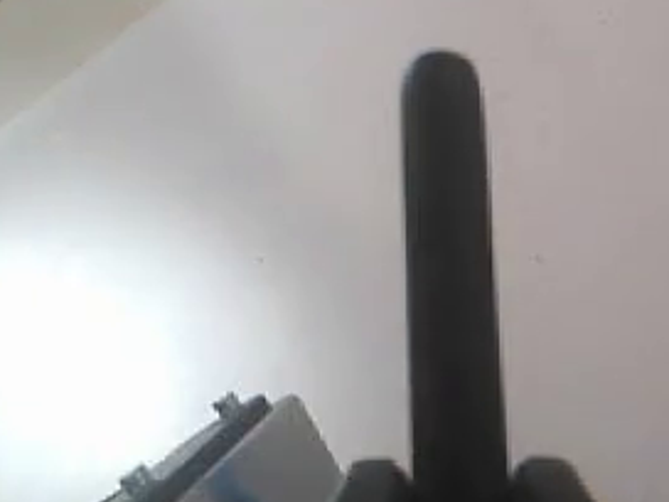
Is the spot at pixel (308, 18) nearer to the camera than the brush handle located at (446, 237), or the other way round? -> The brush handle located at (446, 237)
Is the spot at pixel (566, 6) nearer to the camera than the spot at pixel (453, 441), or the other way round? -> The spot at pixel (453, 441)
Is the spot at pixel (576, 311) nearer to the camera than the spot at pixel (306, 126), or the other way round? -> The spot at pixel (576, 311)
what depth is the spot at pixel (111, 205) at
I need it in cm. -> 75.7 centimeters
